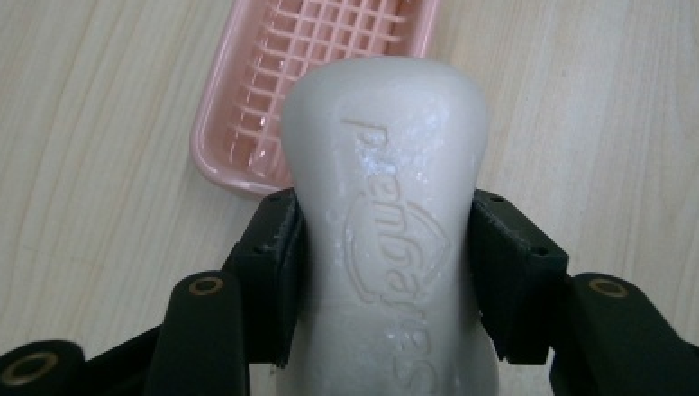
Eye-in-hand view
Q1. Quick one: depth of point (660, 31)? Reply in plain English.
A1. From the viewpoint of this photo, point (660, 31) is 0.185 metres away.

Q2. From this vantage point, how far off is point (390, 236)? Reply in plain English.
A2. The distance between the lens and point (390, 236) is 0.073 metres.

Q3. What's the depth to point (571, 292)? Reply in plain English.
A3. The depth of point (571, 292) is 0.066 metres.

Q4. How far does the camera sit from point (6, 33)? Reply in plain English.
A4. In this image, the depth of point (6, 33) is roughly 0.204 metres.

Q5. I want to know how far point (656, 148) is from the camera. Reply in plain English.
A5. The depth of point (656, 148) is 0.180 metres.

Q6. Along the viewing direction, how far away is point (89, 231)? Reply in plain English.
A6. The camera sees point (89, 231) at a depth of 0.190 metres.

